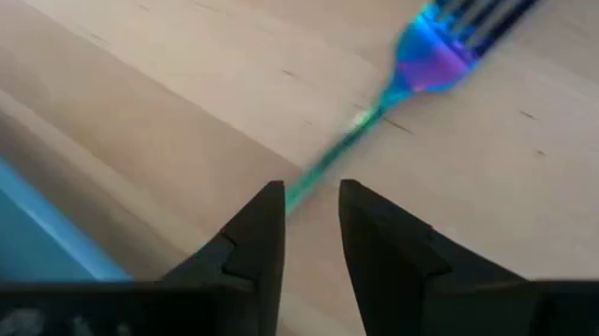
The fork at (x=445, y=31) is the target. How far do I shift sideways and vertically to align? Reply in plain English. Jog 1.8 inches right and 1.6 inches up.
The fork at (x=445, y=31): still ahead of the fingertips after they advance 4 inches in the direction they face? Yes or no? no
